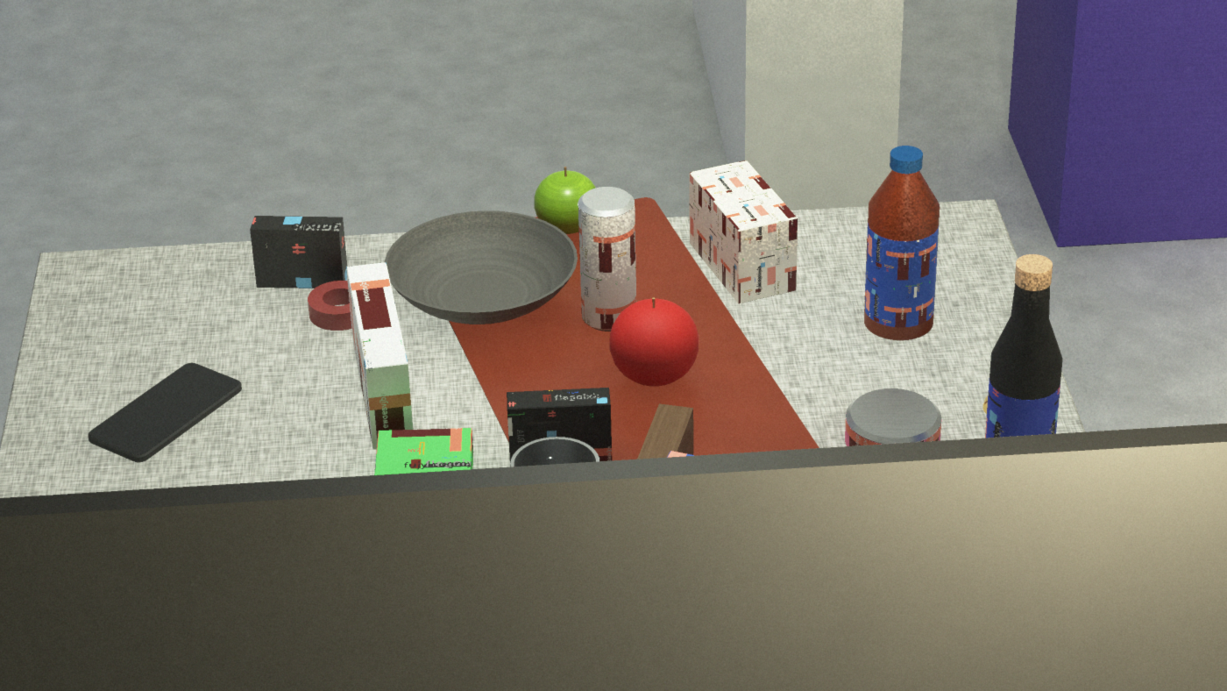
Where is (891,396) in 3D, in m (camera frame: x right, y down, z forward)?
(0.250, 0.046, 2.338)

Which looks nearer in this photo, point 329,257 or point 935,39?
point 329,257

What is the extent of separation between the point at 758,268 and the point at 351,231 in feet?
6.215

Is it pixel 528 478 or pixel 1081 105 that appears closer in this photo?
pixel 528 478

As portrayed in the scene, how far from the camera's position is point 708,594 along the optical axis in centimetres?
170.2

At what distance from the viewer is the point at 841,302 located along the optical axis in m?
2.534

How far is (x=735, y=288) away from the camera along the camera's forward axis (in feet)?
8.307

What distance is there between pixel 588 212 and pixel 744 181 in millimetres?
209

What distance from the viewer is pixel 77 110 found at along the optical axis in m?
4.696

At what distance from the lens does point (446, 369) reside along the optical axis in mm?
2452

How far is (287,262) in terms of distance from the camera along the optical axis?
2560 millimetres

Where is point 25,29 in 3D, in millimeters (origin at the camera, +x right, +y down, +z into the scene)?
(-1121, -603, 4974)

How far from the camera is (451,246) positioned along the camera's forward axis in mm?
2597

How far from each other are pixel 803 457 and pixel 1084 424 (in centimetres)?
223.7

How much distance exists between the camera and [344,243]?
2.572 meters

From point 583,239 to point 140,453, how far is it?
0.456 metres

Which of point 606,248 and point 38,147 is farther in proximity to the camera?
point 38,147
